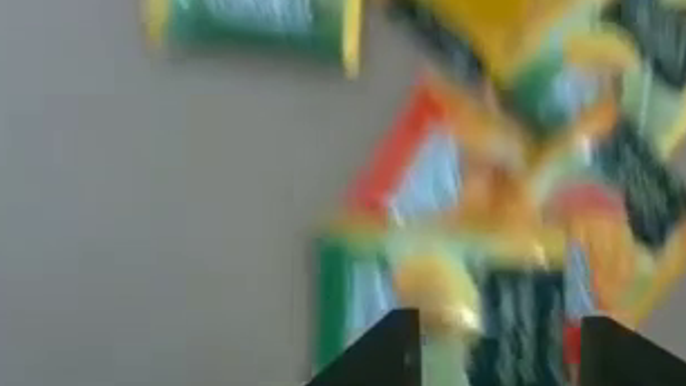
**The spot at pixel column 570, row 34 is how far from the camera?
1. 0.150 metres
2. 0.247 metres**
2

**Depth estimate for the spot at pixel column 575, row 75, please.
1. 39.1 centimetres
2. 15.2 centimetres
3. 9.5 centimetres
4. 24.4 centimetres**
4

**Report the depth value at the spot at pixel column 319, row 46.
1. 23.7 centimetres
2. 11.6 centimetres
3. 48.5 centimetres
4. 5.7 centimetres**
1

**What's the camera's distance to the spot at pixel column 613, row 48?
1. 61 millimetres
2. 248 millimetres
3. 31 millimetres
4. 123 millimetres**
2

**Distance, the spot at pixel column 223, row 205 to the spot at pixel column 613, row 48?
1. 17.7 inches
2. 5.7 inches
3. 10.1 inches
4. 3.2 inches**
2

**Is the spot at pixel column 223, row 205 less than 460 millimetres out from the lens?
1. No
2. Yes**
2

